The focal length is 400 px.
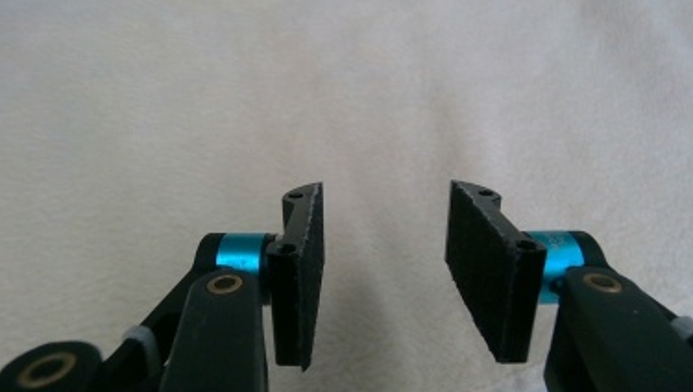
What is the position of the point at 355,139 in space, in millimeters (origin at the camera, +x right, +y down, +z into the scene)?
(4, -23, 163)

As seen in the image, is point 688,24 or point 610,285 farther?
point 688,24

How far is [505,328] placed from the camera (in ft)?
0.248

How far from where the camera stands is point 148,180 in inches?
5.98

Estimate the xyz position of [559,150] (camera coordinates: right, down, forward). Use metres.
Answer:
(0.086, -0.018, 0.162)

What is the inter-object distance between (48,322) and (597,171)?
0.203m

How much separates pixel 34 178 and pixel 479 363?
173 mm

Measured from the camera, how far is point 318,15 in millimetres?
198

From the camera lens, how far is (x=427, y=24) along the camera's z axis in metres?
0.196

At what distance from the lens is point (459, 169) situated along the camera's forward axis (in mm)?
157

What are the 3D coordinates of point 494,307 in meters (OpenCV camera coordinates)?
(0.029, 0.022, 0.080)

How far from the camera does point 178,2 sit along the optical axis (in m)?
0.201

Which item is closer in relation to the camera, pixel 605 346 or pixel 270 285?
pixel 605 346

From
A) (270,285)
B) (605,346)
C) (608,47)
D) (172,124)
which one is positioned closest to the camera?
(605,346)

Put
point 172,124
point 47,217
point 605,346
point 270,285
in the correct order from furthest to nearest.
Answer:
1. point 172,124
2. point 47,217
3. point 270,285
4. point 605,346

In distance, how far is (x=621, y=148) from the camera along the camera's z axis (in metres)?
0.163

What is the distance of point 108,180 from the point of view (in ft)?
0.497

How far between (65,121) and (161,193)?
0.058 metres

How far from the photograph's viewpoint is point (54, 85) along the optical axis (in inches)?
6.83

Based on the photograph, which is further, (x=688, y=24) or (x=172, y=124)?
(x=688, y=24)

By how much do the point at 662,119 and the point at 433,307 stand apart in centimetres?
13.4

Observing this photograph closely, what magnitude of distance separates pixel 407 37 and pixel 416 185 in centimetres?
8.1

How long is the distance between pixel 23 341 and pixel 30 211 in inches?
1.85
